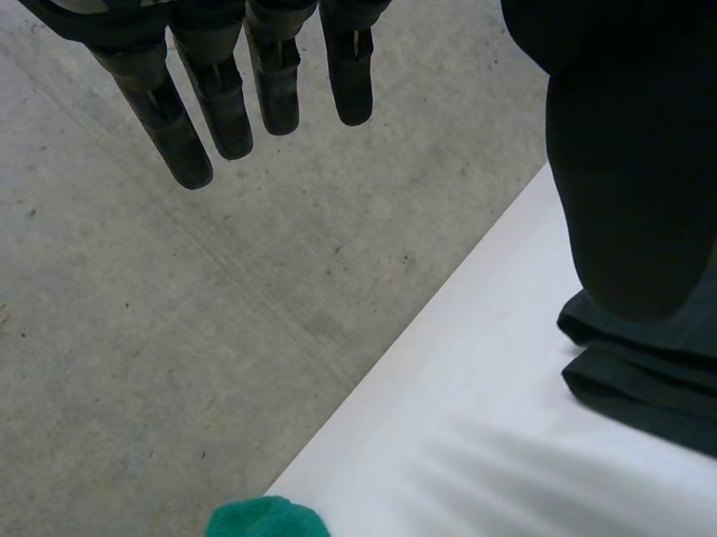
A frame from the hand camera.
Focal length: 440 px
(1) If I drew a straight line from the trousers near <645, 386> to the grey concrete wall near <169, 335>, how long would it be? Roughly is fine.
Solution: 56 centimeters.
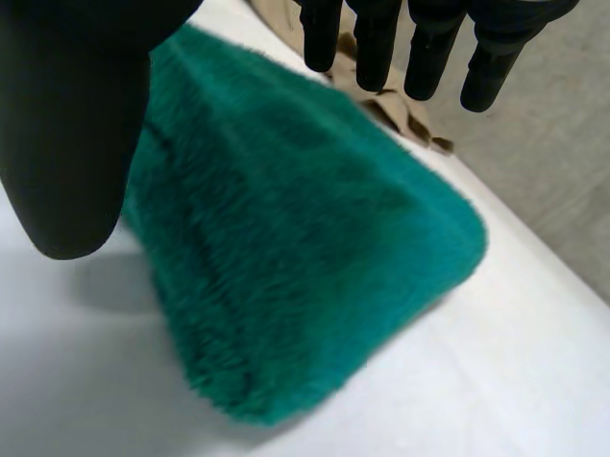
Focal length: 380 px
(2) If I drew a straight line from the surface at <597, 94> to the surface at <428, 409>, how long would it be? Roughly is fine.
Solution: 68 centimeters.
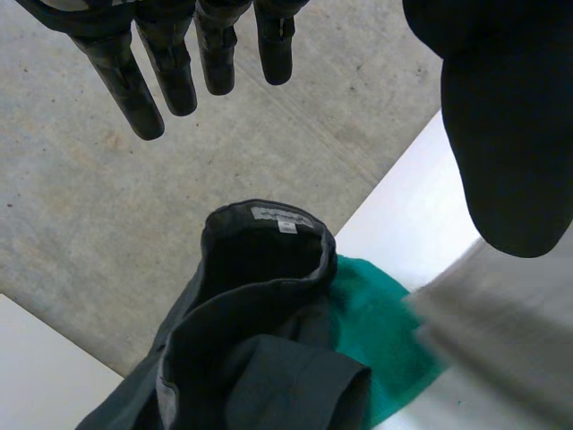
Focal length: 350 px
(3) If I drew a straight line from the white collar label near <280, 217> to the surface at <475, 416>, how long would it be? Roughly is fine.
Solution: 24 centimeters.
